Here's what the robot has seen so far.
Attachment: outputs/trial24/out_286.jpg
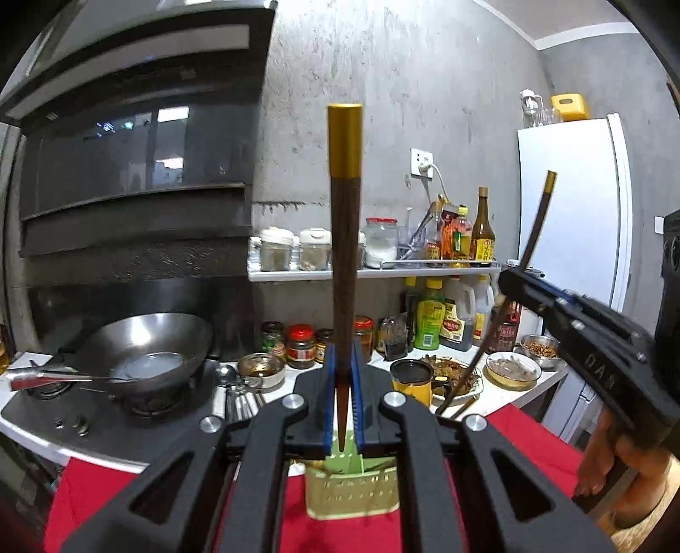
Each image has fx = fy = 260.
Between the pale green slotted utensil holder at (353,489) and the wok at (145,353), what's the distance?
About 59.7 centimetres apart.
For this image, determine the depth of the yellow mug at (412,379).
Roughly 44.5 centimetres.
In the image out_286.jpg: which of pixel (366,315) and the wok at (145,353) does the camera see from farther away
That's pixel (366,315).
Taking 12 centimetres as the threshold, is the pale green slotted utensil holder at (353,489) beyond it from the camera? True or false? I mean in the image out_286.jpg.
True
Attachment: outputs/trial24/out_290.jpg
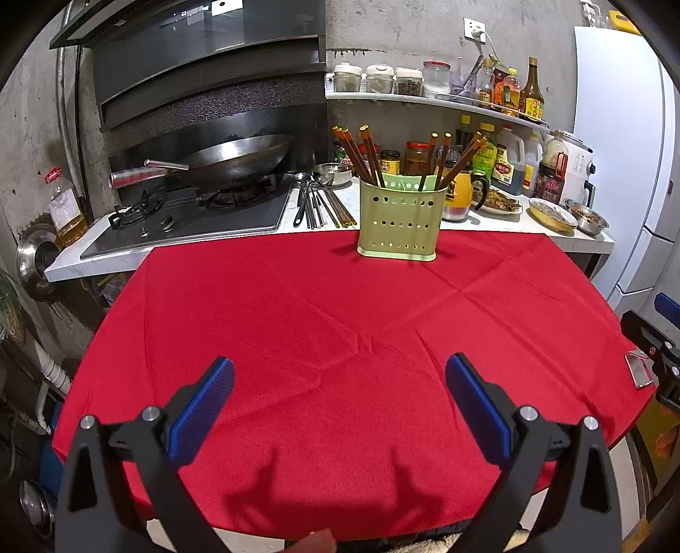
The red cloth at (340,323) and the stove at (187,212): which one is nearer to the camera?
Pretty sure it's the red cloth.
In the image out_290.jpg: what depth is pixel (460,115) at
Pixel (460,115) sits about 69.4 centimetres away.
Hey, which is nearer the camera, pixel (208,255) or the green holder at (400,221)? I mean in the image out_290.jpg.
I'd say the green holder at (400,221).
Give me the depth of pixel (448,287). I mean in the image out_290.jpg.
38.3 centimetres.
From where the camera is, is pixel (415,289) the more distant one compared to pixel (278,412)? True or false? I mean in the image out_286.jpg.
True
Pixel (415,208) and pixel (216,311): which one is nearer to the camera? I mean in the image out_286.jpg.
Going with pixel (216,311).
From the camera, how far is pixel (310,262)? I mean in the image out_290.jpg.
Its depth is about 43.7 centimetres.
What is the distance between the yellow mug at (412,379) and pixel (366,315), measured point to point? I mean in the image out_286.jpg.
Around 37.6 centimetres.
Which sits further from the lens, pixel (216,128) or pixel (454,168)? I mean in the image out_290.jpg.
pixel (216,128)
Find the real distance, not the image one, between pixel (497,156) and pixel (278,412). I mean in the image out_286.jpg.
Somewhere around 117.2 centimetres.
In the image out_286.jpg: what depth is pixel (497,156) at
83.9 centimetres.
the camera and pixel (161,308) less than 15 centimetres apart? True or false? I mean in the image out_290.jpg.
False
